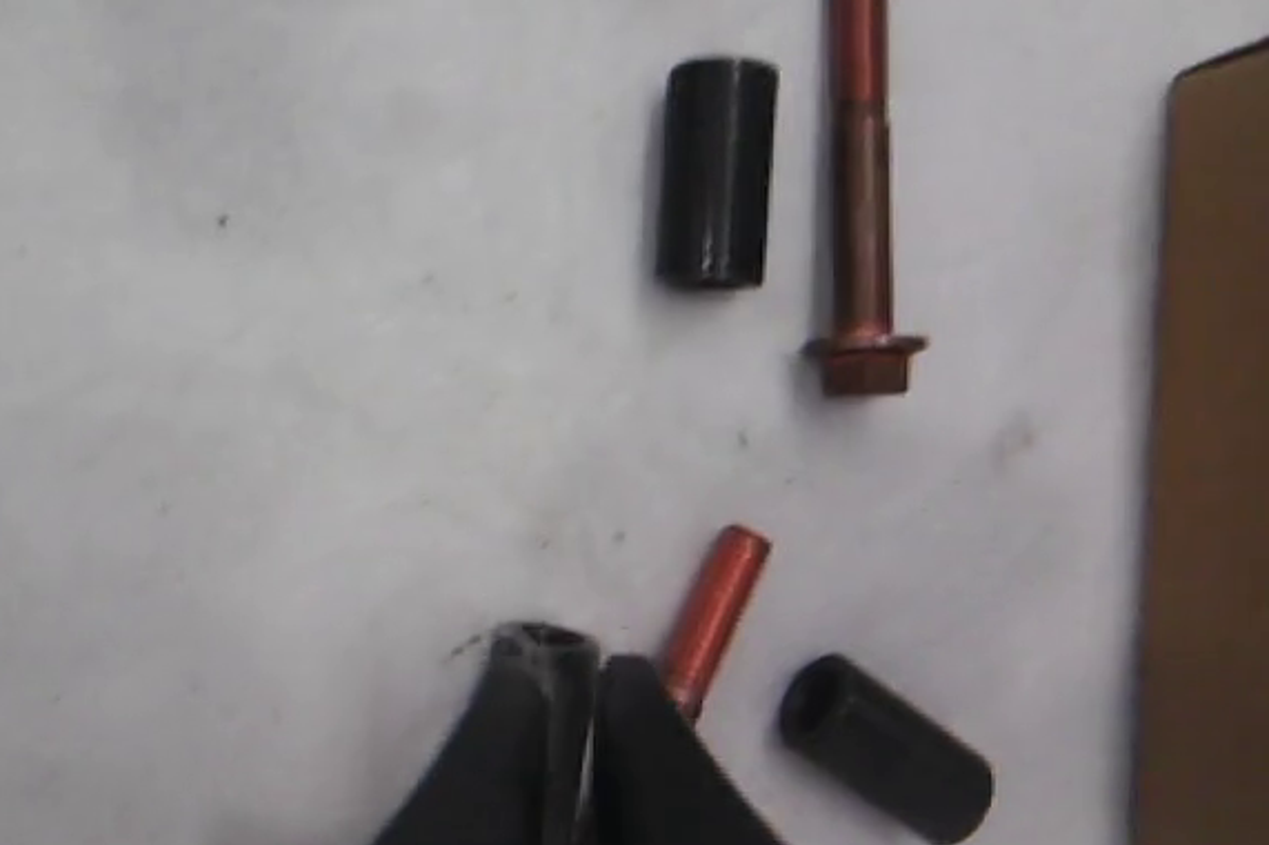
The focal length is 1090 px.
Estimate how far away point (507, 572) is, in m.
0.19
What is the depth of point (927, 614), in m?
0.21
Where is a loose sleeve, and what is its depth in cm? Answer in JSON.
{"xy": [885, 750], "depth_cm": 19.3}
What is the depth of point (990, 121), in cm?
20.0
